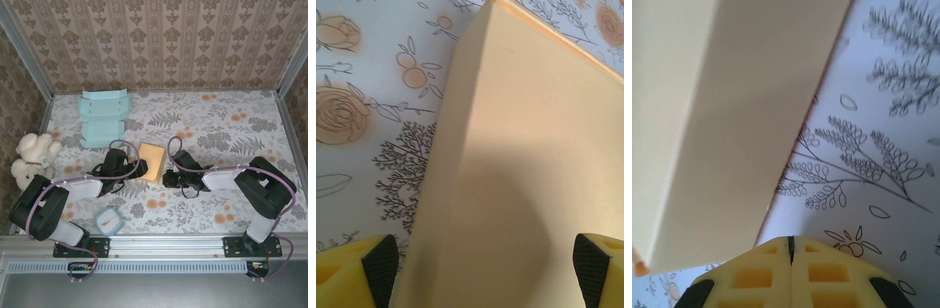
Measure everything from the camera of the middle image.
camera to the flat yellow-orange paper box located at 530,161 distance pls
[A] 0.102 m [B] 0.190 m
A
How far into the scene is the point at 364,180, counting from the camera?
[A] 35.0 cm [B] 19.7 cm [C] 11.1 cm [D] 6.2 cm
C
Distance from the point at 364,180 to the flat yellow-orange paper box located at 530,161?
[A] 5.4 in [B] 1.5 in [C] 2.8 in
C
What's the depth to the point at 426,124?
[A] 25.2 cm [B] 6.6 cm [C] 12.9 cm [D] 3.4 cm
C
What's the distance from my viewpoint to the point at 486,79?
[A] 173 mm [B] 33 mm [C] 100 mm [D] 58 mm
C
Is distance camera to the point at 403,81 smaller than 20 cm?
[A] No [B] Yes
B
